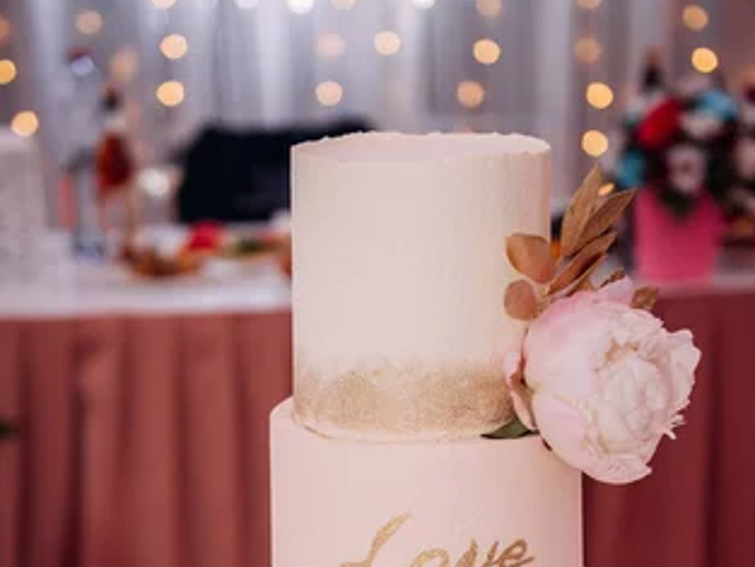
**Question:** The three-tier cake — depth? Roughly is fine. Write numbers in words.
**Answer:** one hundred forty-seven centimetres

**Question:** How far into the scene is the cake top tier at (x=408, y=278), counting from the camera? Roughly is fine. Write numbers in words.
**Answer:** one hundred forty-three centimetres

**Question:** Work out how far the pink peony flower at (x=601, y=382) is from the camera's viewpoint. Roughly is fine. Write numbers in words.
**Answer:** one hundred thirty-nine centimetres

**Question:** How far does the camera sit from the cake middle tier at (x=425, y=539)? Roughly is fine. Write numbers in words.
**Answer:** one hundred forty-seven centimetres

**Question:** I want to know how far the surface at (x=527, y=515) is from the camera. Roughly is fine. Write numbers in words.
**Answer:** one hundred forty-eight centimetres

**Question:** Depth estimate for the surface at (x=512, y=527), please. Roughly is fine. Write numbers in words.
**Answer:** one hundred forty-eight centimetres

